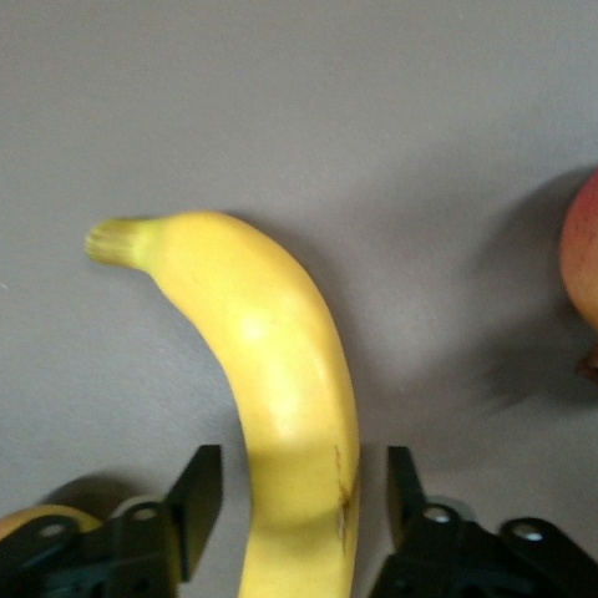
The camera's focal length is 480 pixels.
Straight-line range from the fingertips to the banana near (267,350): two inches.
